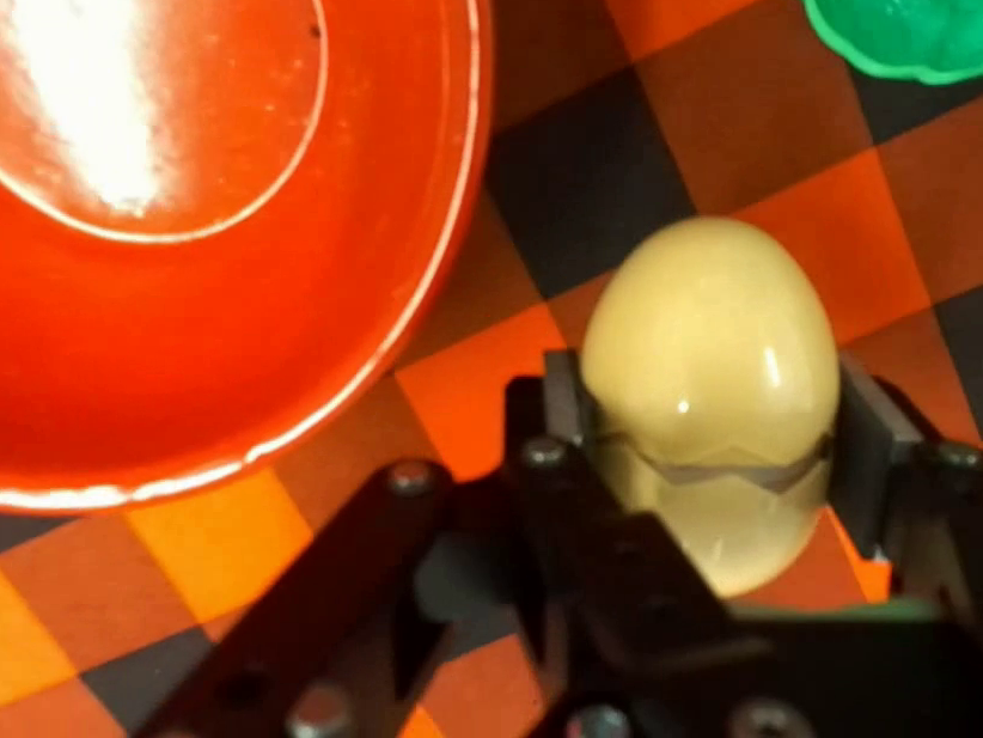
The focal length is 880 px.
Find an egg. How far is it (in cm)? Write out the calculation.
Location: (714, 333)
Opposite edges: (681, 221), (754, 589)
Apparent size = √((754 - 681)² + (589 - 221)²) = 375 px
Actual size ≈ 6.4 cm
Depth = focal length · actual size / apparent size = 880 · 6.4 / 375 = 15.0 cm
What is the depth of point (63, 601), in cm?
23.7
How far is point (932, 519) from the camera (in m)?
0.112
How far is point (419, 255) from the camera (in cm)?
15.2
